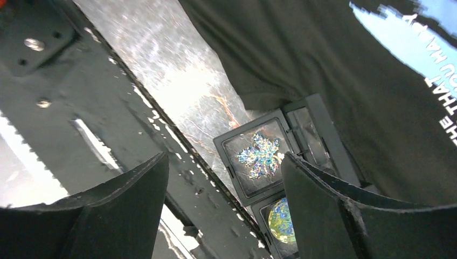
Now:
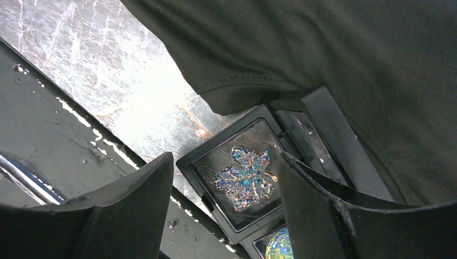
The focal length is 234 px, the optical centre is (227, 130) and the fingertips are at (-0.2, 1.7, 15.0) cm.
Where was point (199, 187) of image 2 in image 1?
[226, 160]
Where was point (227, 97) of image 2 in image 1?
[258, 100]
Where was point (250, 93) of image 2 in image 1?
[273, 99]
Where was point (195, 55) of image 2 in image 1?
[241, 69]
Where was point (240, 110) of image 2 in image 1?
[263, 110]
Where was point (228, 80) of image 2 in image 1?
[261, 88]
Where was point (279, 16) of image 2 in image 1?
[296, 54]
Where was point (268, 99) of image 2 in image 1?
[283, 104]
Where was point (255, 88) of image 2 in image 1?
[277, 97]
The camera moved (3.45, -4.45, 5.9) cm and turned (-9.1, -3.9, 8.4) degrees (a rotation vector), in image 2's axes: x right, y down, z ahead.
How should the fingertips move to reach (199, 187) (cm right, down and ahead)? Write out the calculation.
Same point in image 1: (226, 160)
Lens distortion: small
With the camera's turn undone = (226, 160) rotated by (9.1, 3.9, -8.4) degrees = (244, 121)
Parallax in y = 121 − 187 = -66 px
Pixels from centre = 121 − 130 = -9 px
Depth = (focal length × move down − pixels from centre × move ahead) / parallax = (234 × (-4.45) − (-9) × 5.9) / (-66) = (-1041.3 − (-53.1)) / (-66) = -988.2 / (-66) = 15.0 cm
Right of the camera = (x − centre x) × depth / focal length = (199 − 227) × 15.0 / 234 = -1.8 cm
Down from the camera = (y − centre y) × depth / focal length = (187 − 130) × 15.0 / 234 = 3.7 cm
Offset = (right, down, depth) − fingertips = (-1.8, 3.7, 15.0) − (-0.2, 1.7, 15.0) = (-1.6, 2.0, 0.0) cm
Would the fingertips close on that exact spot? maybe
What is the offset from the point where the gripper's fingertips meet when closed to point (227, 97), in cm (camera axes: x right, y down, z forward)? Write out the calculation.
Same point in image 1: (258, 100)
Lens distortion: small
With the camera's turn undone = (258, 100) rotated by (9.1, 3.9, -8.4) degrees = (268, 55)
Parallax in y = 55 − 97 = -42 px
Pixels from centre = 55 − 130 = -75 px
Depth = (focal length × move down − pixels from centre × move ahead) / parallax = (234 × (-4.45) − (-75) × 5.9) / (-42) = (-1041.3 − (-442.5)) / (-42) = -598.8 / (-42) = 14.3 cm
Right of the camera = (x − centre x) × depth / focal length = (227 − 227) × 14.3 / 234 = 0.0 cm
Down from the camera = (y − centre y) × depth / focal length = (97 − 130) × 14.3 / 234 = -2.0 cm
Offset = (right, down, depth) − fingertips = (0.0, -2.0, 14.3) − (-0.2, 1.7, 15.0) = (0.2, -3.7, -0.7) cm
Would the fingertips close on that exact spot? no
